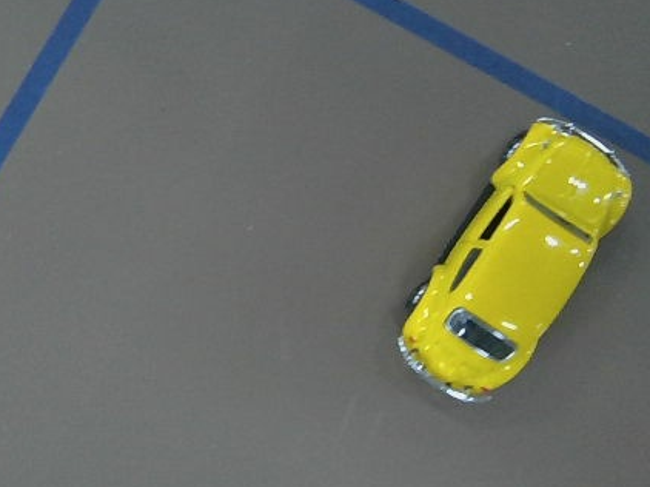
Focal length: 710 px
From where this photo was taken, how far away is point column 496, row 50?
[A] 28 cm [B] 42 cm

[A]

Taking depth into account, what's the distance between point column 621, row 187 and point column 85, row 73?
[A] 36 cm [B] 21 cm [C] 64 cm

[B]

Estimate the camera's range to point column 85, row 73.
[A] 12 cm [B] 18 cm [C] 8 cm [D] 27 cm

[D]

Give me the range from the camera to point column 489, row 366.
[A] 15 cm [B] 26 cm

[B]

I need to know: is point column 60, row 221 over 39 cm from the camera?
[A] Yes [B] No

[B]

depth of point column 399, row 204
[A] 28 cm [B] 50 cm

[A]

